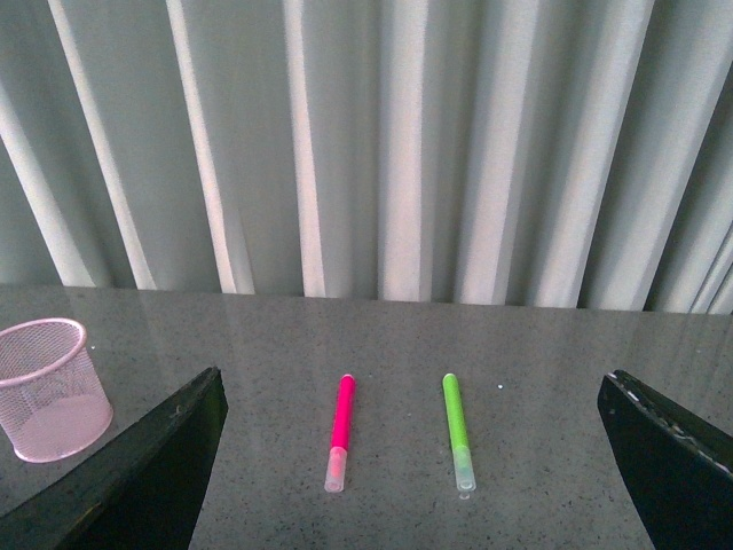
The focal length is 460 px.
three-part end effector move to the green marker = Right: 75 millimeters, down: 263 millimeters and forward: 229 millimeters
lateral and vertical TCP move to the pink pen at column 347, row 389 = Left: 29 millimeters and down: 265 millimeters
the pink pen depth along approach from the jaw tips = 279 millimeters
